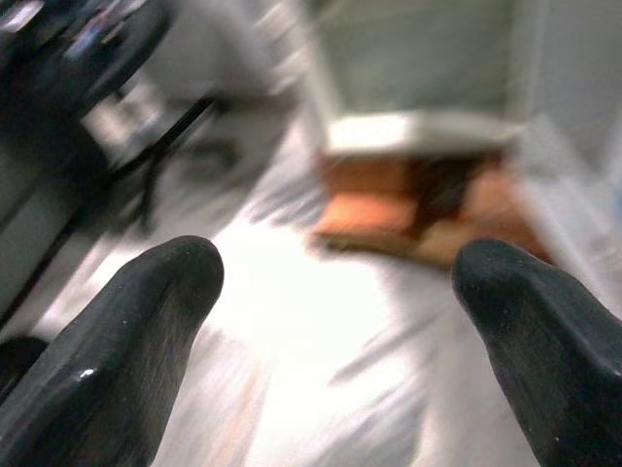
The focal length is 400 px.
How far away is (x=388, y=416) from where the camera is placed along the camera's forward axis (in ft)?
2.48

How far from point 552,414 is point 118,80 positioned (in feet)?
3.55

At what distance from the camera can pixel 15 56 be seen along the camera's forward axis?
0.87 m

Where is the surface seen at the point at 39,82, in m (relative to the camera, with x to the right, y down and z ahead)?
(-0.615, -0.339, 0.887)

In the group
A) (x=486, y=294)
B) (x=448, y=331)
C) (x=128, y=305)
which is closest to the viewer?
(x=128, y=305)

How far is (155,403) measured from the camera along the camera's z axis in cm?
7.1

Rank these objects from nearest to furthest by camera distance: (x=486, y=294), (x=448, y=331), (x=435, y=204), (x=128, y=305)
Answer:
(x=128, y=305) → (x=486, y=294) → (x=448, y=331) → (x=435, y=204)

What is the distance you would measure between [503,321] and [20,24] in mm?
1128

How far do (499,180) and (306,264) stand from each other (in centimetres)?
47.8

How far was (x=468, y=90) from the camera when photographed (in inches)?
31.09

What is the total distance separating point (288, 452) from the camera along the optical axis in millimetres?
776

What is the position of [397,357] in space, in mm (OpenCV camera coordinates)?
(174, 255, 811)

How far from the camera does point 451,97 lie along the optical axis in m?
0.81

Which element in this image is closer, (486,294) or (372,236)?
(486,294)

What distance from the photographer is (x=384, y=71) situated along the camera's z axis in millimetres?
784

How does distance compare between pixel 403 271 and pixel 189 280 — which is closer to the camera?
pixel 189 280

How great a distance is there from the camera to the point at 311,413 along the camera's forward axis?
802 mm

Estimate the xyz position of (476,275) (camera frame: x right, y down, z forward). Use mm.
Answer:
(37, 10, 90)

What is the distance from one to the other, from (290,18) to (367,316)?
0.60m

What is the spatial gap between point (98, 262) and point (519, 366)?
1375 mm

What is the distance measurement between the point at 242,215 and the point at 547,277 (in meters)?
1.13

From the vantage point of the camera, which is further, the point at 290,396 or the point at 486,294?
the point at 290,396

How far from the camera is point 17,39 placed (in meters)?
0.86
